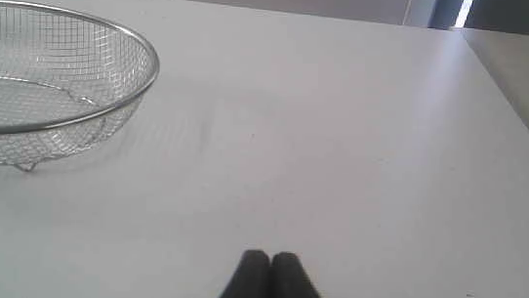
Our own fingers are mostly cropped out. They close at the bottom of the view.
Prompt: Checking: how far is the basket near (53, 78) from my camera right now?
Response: Approximately 19.2 inches

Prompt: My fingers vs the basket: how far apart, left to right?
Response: Left 8.4 inches

